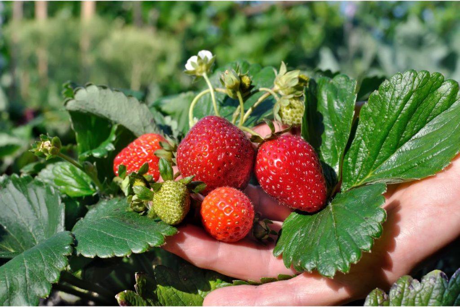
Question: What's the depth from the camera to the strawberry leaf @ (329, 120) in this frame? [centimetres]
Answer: 36.1 cm

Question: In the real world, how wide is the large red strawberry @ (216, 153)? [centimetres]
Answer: 3.8 cm

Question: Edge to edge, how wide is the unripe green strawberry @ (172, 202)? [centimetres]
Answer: 1.8 cm

